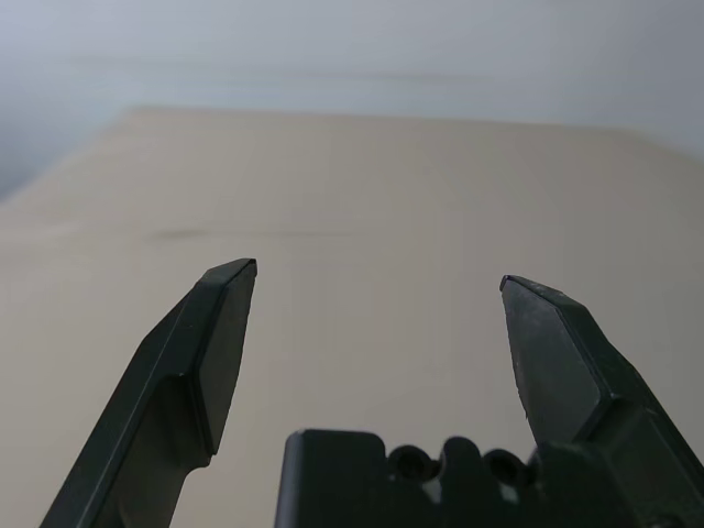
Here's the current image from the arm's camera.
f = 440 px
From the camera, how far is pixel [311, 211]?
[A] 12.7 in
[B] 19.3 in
[B] 19.3 in
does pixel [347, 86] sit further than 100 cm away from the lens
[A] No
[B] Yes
[A] No
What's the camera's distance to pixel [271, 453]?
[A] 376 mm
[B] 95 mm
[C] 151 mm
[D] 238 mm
[D] 238 mm
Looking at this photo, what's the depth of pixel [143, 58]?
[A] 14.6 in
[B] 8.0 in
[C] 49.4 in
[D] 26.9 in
[D] 26.9 in
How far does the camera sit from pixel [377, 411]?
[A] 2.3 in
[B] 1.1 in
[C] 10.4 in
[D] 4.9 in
[C] 10.4 in
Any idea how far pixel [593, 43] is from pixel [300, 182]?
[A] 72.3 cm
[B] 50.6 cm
[B] 50.6 cm
